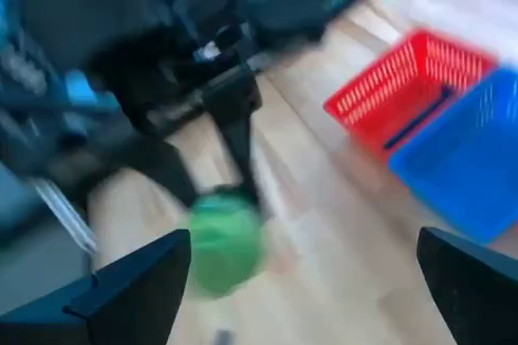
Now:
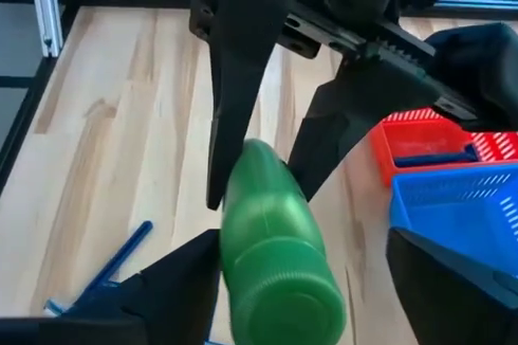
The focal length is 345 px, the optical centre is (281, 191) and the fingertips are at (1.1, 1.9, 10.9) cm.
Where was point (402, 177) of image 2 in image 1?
[395, 156]
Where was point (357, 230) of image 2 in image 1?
[396, 224]
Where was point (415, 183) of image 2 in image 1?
[413, 152]
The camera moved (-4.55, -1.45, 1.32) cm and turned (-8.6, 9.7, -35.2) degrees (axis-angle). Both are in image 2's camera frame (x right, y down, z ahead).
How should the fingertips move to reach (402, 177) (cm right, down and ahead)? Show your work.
Match in image 1: (395, 156)
Lens distortion: small
Corrected for the turn = (395, 156) rotated by (8.6, -9.7, 35.2) degrees = (352, 162)
Disparity in x = 352 - 402 = -50 px
Pixels from centre = 352 - 281 = 71 px
Depth = (focal length * move right - pixels from centre * move ahead) / disparity = (345 * (-4.55) - 71 * 1.32) / (-50) = (-1569.75 - 93.72) / (-50) = -1663.47 / (-50) = 33.3 cm
Right of the camera = (x - centre x) * depth / focal length = (402 - 281) * 33.3 / 345 = 11.7 cm
Down from the camera = (y - centre y) * depth / focal length = (177 - 191) * 33.3 / 345 = -1.4 cm
From the fingertips = (right, down, depth) - fingertips = (11.7, -1.4, 33.3) - (1.1, 1.9, 10.9) = (10.6, -3.3, 22.4) cm
Between the fingers? no
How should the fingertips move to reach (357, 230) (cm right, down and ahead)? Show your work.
Match in image 1: (396, 224)
Lens distortion: small
Corrected for the turn = (396, 224) rotated by (8.6, -9.7, 35.2) degrees = (314, 215)
Disparity in x = 314 - 357 = -43 px
Pixels from centre = 314 - 281 = 33 px
Depth = (focal length * move right - pixels from centre * move ahead) / disparity = (345 * (-4.55) - 33 * 1.32) / (-43) = (-1569.75 - 43.56) / (-43) = -1613.31 / (-43) = 37.5 cm
Right of the camera = (x - centre x) * depth / focal length = (357 - 281) * 37.5 / 345 = 8.3 cm
Down from the camera = (y - centre y) * depth / focal length = (230 - 191) * 37.5 / 345 = 4.2 cm
From the fingertips = (right, down, depth) - fingertips = (8.3, 4.2, 37.5) - (1.1, 1.9, 10.9) = (7.2, 2.3, 26.6) cm
Between the fingers? no
